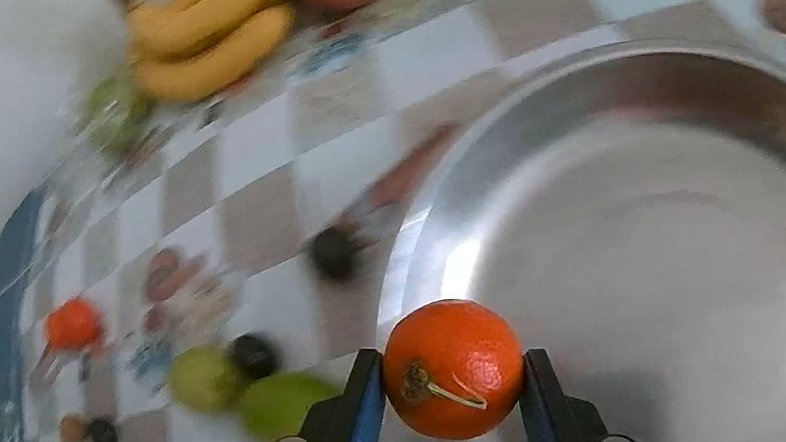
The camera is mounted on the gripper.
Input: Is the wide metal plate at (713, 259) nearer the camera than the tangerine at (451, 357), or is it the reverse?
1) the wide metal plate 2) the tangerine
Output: 2
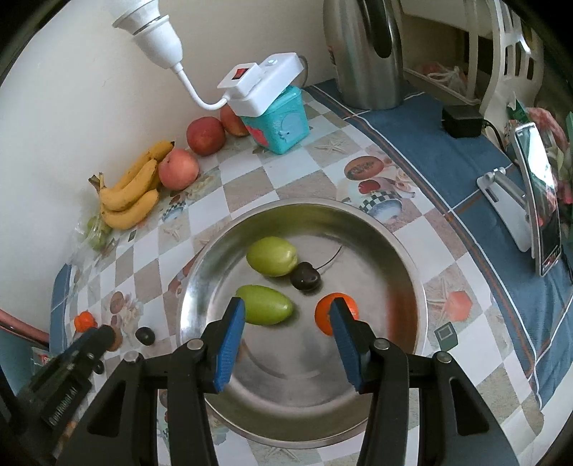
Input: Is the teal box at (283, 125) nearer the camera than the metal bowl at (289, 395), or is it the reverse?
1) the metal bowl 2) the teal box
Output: 1
